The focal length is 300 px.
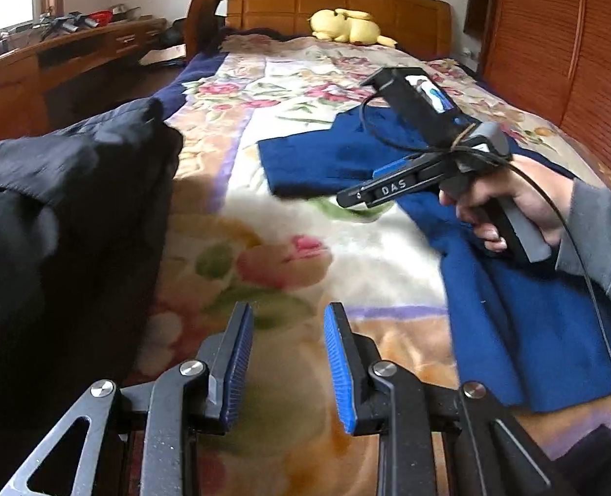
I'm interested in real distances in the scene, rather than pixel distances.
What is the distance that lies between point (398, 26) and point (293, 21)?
0.658 m

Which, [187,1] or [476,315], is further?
[187,1]

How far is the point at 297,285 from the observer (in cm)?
23.3

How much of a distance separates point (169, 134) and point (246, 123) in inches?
11.32

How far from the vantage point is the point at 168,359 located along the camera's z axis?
0.172 meters

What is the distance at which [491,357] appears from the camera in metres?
0.148

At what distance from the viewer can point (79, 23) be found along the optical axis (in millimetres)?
794

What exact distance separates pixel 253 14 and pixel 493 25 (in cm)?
142.7

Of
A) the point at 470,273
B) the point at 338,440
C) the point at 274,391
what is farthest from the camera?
the point at 470,273

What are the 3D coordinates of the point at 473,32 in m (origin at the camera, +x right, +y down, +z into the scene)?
(1.171, -1.435, 1.414)

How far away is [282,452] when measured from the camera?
0.427 ft

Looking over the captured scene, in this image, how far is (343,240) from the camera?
28.2 cm

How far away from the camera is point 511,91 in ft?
3.832

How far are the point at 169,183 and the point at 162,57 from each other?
1.330 metres

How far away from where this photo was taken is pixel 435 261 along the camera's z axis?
0.274m

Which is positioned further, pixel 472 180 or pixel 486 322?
pixel 472 180

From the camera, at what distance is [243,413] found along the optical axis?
148mm

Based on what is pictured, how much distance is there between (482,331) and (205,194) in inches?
11.59

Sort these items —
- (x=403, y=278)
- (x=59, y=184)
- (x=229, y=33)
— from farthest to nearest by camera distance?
(x=229, y=33), (x=403, y=278), (x=59, y=184)

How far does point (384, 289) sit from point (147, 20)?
1873 millimetres

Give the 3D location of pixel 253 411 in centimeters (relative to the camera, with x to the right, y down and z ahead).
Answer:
(-2.8, 9.2, 15.0)

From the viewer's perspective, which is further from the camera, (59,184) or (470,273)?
(470,273)

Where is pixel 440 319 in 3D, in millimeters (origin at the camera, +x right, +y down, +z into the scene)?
(107, 57, 219)
